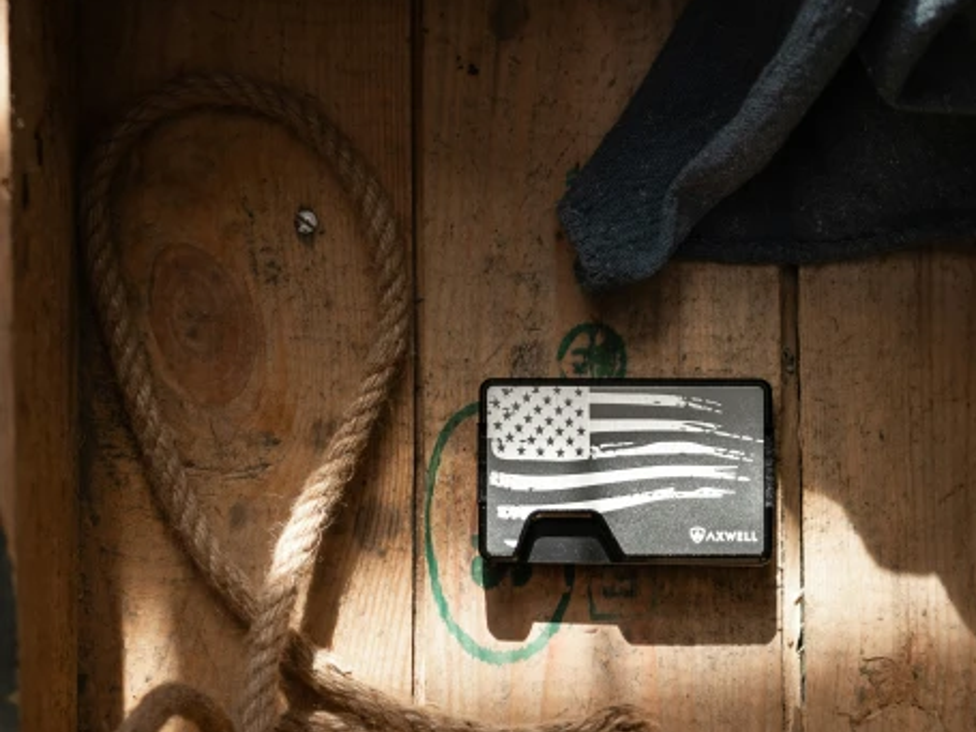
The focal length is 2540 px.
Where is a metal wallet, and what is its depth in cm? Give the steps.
Position in the image: (627, 471)
Edge pixels: (479, 469), (773, 473)
Span in pixels = sqrt((773 - 479)^2 + (473 - 469)^2) = 294 px
Physical span: about 8.8 cm
Depth = focal length * physical span / span in pixels = 2540 * 8.8 / 294 = 76.0 cm
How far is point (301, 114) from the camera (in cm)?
76.7
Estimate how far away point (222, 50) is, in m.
0.778
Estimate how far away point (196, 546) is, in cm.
75.3
